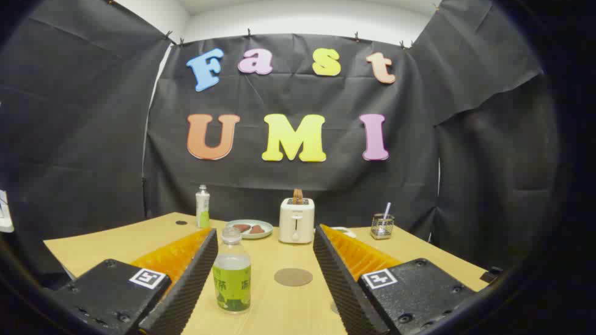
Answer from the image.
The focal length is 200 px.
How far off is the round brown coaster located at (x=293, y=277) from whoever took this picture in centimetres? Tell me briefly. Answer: 41 cm from the camera.
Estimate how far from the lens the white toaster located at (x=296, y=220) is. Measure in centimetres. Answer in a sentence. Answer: The depth is 64 cm.
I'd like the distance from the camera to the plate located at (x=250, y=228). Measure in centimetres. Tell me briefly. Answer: 76 cm, roughly.
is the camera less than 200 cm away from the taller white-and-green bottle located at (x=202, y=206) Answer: yes
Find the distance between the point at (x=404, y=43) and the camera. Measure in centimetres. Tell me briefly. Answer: Approximately 114 cm.
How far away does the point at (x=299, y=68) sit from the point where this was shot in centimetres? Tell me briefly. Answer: Looks like 102 cm.
